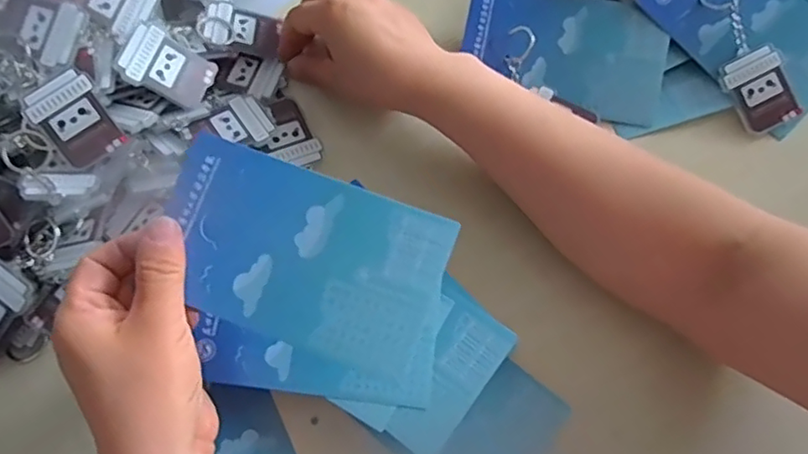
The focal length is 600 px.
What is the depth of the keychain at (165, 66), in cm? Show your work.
Opposite edges: (126, 43), (205, 93)
Actual size ≈ 5.9 cm
Size in the image = √((205 - 126)² + (93 - 43)²) = 93 px
Distance from the camera = focal length × actual size / size in the image = 600 × 5.9 / 93 = 38.1 cm
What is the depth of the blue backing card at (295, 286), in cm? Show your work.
Opposite edges: (166, 209), (448, 261)
Actual size ≈ 13.5 cm
Size in the image = √((448 - 166)² + (261 - 209)²) = 287 px
Distance from the camera = focal length × actual size / size in the image = 600 × 13.5 / 287 = 28.2 cm
